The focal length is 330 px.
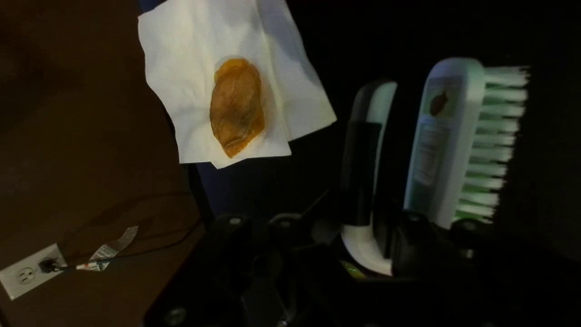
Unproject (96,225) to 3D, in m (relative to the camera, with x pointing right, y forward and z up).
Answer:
(-0.504, 0.855, -0.152)

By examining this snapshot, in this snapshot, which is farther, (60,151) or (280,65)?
(60,151)

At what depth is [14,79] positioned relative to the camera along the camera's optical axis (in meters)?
0.72

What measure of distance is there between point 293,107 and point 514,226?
197mm

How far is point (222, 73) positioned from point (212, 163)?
11.3cm

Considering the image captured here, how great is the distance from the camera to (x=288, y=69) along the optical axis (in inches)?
11.48

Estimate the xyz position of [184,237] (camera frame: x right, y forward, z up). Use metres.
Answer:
(-0.345, 1.060, -0.228)

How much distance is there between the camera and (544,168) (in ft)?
0.72

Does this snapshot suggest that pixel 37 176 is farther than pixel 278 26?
Yes

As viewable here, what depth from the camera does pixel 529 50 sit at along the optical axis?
0.660 feet

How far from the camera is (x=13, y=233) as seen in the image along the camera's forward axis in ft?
2.36

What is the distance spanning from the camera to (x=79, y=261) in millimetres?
821

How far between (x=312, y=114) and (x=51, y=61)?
0.78 meters

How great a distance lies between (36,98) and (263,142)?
699mm

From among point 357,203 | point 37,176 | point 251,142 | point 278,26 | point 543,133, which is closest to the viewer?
point 357,203

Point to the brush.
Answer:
[446,150]

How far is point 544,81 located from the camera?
0.20m

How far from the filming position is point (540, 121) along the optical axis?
0.21 meters
